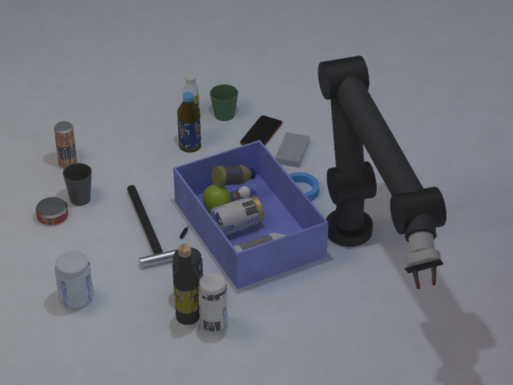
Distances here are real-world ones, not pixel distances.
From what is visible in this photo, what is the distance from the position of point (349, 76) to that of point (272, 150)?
576mm

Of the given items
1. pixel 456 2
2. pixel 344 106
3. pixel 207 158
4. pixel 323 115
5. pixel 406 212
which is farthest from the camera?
pixel 456 2

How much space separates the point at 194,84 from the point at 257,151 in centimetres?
32.9

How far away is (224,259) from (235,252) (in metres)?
0.10

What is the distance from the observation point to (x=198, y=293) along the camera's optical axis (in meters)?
3.32

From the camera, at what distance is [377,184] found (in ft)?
12.37

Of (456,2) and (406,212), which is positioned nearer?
(406,212)

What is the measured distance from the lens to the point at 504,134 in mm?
3938

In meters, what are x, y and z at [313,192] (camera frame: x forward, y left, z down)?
(3.705, -0.156, 0.001)

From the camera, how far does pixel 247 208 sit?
140.88 inches

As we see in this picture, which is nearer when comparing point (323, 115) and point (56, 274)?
point (56, 274)

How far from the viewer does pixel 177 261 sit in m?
3.34

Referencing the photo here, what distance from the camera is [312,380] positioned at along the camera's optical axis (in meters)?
3.22

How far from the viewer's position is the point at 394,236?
3.61 meters

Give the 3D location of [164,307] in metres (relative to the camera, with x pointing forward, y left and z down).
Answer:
(3.407, 0.229, 0.287)

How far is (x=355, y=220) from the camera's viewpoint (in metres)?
3.55

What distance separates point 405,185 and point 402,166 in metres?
0.05
